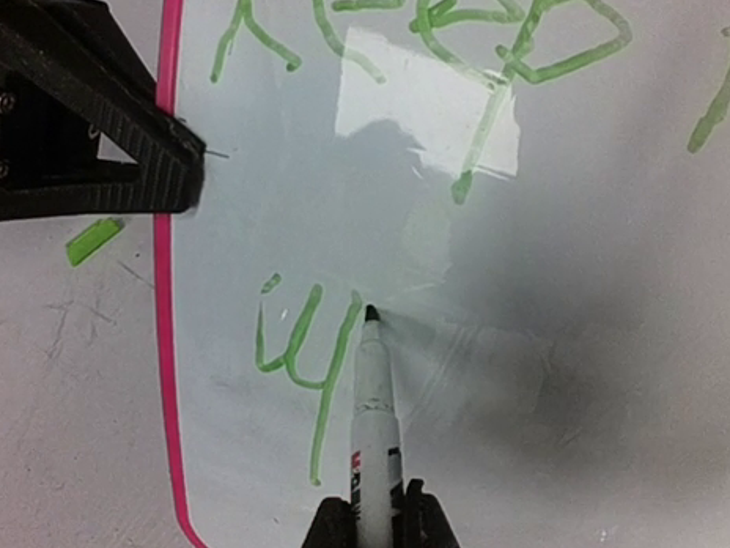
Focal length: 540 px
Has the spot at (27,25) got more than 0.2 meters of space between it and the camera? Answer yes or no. No.
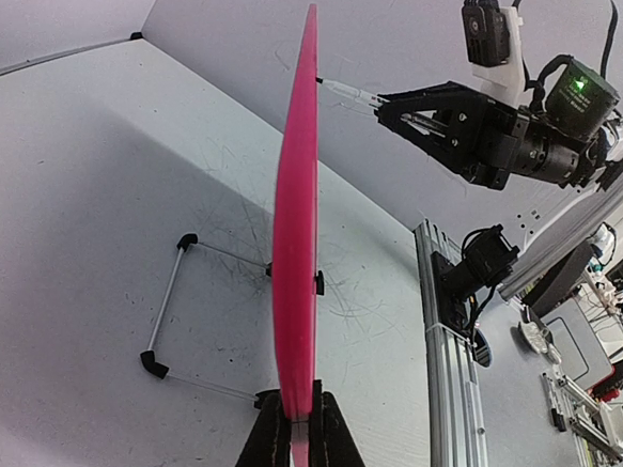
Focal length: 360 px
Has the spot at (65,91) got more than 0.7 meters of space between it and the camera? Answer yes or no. No.
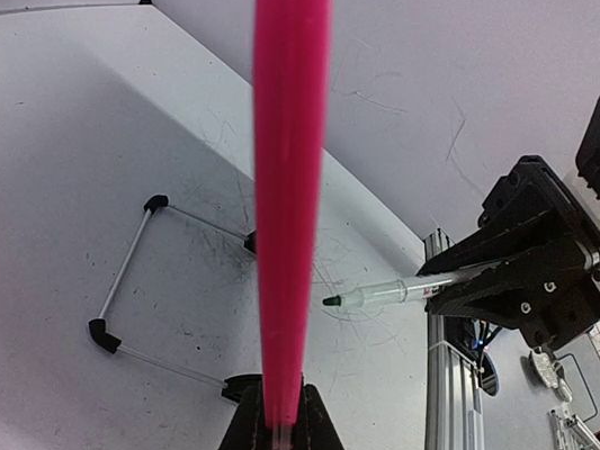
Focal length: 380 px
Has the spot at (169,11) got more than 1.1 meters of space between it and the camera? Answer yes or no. No.
